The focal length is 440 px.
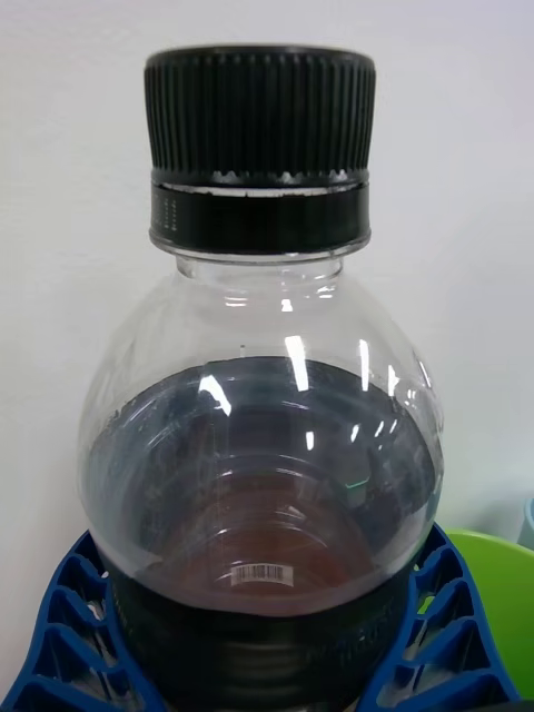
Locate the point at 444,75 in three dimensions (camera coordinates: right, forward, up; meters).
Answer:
(0.098, 0.236, 0.155)

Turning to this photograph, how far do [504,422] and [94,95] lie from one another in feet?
1.145

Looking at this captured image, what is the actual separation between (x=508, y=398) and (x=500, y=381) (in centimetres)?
2.3

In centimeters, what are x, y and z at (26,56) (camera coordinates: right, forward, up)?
(-8.9, 16.1, 11.3)

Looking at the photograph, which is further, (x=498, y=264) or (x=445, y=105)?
(x=498, y=264)

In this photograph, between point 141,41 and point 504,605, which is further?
point 504,605

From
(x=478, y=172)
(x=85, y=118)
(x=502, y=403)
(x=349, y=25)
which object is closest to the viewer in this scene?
(x=85, y=118)

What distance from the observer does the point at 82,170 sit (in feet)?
0.583

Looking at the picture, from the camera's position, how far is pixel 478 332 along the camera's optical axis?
30.3 cm

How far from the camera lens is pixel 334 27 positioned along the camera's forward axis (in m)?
0.205

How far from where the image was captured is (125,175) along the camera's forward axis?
0.605 feet

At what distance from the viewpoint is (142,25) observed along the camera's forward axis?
17.3cm

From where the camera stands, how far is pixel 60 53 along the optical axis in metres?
0.164

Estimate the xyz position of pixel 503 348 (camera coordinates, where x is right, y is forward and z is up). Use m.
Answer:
(0.175, 0.320, 0.007)

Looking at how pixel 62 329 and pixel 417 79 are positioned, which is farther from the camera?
pixel 417 79

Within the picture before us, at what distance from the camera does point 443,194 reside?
0.256 meters

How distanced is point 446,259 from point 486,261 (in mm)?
36

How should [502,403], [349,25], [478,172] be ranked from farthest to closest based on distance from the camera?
[502,403], [478,172], [349,25]

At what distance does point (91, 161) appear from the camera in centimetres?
17.8

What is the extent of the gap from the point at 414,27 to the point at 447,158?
2.68 inches

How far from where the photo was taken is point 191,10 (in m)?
0.177

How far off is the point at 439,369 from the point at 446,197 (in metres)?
0.111

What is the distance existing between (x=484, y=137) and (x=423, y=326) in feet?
0.383
